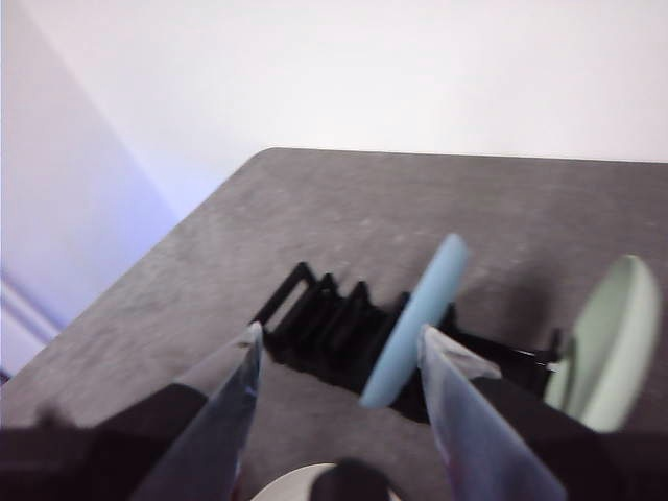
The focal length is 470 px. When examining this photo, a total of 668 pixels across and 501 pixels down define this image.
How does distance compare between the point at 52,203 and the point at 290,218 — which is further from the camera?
the point at 52,203

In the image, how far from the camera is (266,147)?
3.693 feet

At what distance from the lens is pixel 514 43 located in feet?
2.156

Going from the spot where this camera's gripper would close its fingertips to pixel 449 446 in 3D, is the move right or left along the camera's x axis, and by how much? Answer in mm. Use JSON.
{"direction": "right", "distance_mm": 24}

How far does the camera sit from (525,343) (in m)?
0.528

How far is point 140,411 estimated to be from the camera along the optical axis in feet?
0.275

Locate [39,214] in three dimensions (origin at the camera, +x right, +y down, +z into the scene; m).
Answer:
(-0.863, -0.099, 1.346)

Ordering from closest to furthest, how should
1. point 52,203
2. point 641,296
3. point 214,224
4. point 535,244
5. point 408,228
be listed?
point 641,296, point 535,244, point 408,228, point 214,224, point 52,203

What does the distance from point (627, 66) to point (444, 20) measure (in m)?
0.252

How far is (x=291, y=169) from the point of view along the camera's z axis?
3.285ft

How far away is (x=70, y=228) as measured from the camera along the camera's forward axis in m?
1.410

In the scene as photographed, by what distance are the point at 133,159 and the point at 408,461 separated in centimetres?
133.9

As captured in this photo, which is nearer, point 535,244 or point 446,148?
point 535,244

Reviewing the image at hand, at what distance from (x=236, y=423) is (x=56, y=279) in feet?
5.111

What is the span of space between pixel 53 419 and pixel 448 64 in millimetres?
790

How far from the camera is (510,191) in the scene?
0.720 m

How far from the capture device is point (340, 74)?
0.856m

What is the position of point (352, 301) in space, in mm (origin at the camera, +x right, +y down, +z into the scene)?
(12, 63, 566)

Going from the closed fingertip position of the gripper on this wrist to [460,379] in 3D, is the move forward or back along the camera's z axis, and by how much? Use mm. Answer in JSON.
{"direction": "back", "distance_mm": 35}

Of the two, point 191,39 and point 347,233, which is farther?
point 191,39

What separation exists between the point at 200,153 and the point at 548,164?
909 mm

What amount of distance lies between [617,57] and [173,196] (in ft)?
4.390

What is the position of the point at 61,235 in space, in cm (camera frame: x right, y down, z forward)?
(-83.2, -4.1, 139.9)

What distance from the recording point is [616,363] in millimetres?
297

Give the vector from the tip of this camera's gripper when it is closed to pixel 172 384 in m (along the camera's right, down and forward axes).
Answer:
(-0.034, 0.001, -0.040)

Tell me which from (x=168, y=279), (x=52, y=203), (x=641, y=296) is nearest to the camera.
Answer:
(x=641, y=296)

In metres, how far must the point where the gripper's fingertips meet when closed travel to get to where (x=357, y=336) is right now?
0.474
